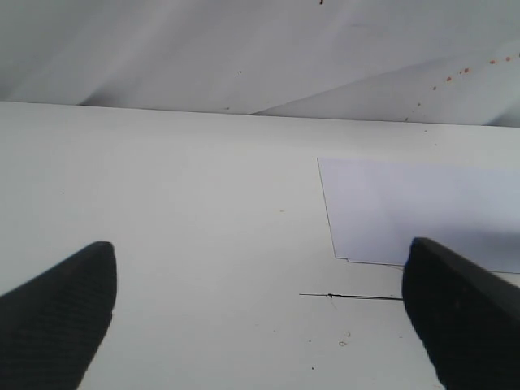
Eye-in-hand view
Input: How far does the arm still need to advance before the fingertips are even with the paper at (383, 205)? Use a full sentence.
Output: Measured along the approach axis, the fingertips are short of the paper at (383, 205) by 34.5 cm.
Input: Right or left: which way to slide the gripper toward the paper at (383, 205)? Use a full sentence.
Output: Horizontally, the paper at (383, 205) is offset from the gripper to the right.
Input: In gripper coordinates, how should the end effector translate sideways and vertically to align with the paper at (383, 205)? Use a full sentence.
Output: To center the paper at (383, 205) on the tool axis, the gripper moves 15.1 cm right and 13.2 cm down.
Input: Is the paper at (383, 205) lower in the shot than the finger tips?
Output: No.
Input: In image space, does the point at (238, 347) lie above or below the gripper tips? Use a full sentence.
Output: In the shot, the point at (238, 347) is below the gripper tips.
